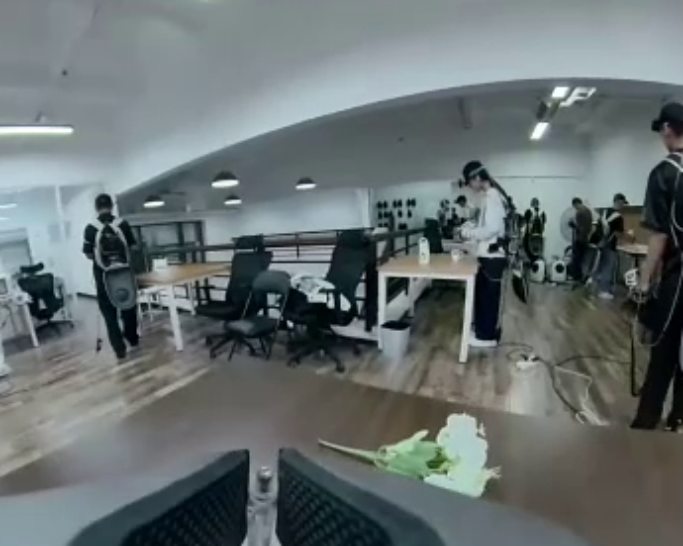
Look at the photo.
which is nearer, the spot at <270, 262> or the spot at <295, 351>
spot at <295, 351>
What distance separates the spot at <416, 327> from the camera (feet)? No need to be exact. Leave out the unit.
11
Which is the more faraway one, the spot at <260, 384> or the spot at <426, 256>?
spot at <426, 256>
